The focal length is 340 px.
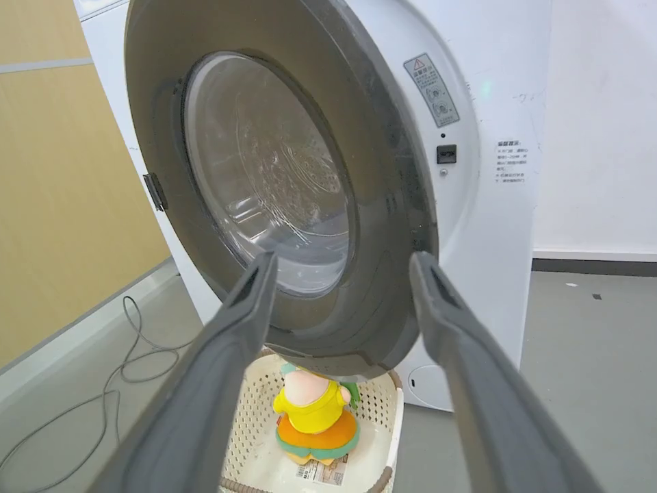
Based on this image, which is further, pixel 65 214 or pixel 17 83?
pixel 65 214

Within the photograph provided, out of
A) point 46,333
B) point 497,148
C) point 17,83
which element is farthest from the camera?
point 46,333

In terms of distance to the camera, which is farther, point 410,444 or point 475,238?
point 410,444

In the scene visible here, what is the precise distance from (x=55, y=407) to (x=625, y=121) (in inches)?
58.35

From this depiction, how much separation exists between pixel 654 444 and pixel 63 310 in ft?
4.559

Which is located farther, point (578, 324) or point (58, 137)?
point (58, 137)

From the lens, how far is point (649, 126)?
0.658m

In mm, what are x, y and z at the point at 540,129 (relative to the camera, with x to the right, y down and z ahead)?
(217, -119, 329)

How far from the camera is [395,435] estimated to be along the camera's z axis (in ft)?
1.401

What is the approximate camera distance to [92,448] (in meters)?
0.694

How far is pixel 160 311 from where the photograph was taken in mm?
1127

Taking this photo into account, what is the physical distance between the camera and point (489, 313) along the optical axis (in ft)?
1.491

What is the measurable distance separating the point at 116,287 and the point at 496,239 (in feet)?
3.823

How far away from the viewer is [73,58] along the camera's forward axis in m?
0.929

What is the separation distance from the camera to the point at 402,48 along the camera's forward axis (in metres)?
0.359

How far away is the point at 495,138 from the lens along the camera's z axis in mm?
350

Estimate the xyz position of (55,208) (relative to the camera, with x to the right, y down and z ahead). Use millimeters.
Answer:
(-764, -106, 933)

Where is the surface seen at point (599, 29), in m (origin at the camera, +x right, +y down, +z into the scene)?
(0.539, -0.433, 0.618)

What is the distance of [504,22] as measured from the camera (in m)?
0.301

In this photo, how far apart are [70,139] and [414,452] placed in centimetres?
116.8

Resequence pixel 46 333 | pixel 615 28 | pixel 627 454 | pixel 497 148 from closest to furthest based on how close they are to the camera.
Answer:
pixel 497 148 → pixel 627 454 → pixel 615 28 → pixel 46 333

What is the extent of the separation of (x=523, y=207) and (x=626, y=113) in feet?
1.819

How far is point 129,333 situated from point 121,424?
0.374 meters
